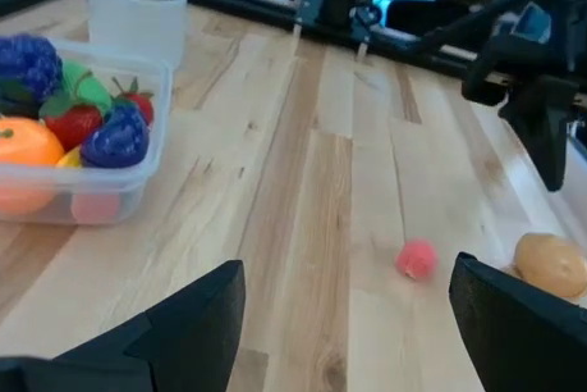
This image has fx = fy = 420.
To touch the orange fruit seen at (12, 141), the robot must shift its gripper 17.5cm left, 1.0cm up and 12.9cm forward.
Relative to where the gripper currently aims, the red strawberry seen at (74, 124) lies 15.3cm left and 1.5cm up.
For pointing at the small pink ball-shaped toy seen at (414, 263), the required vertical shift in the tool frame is down.
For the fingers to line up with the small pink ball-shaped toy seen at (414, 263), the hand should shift 6.5cm right.
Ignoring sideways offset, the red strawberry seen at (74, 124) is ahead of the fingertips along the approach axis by 15.5cm.
